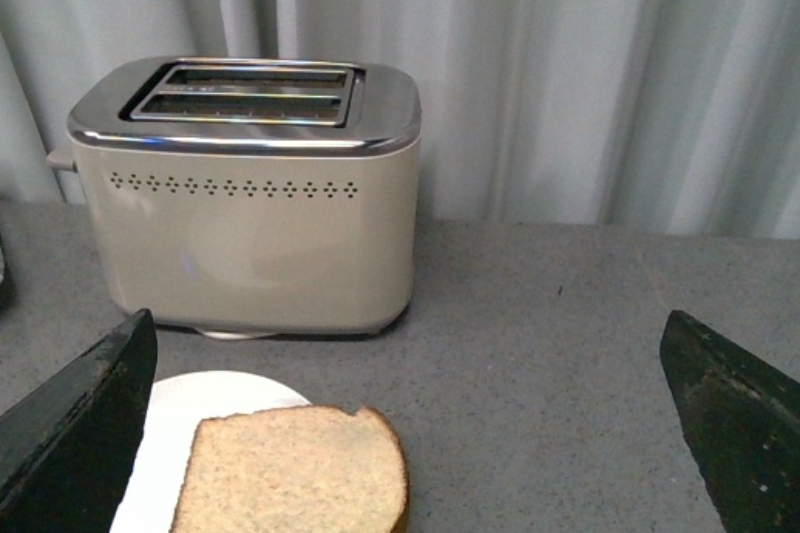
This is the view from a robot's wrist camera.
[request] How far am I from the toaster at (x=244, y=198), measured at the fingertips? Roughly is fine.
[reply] Approx. 33 centimeters.
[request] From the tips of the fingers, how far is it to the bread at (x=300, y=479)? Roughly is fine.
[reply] Approx. 30 centimeters.
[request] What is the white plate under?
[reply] A slice of bread
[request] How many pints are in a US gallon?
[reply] 8 pints
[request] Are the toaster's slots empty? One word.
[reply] Yes
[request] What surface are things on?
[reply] They are on a grey, speckled flat surface in front of a pale curtain.
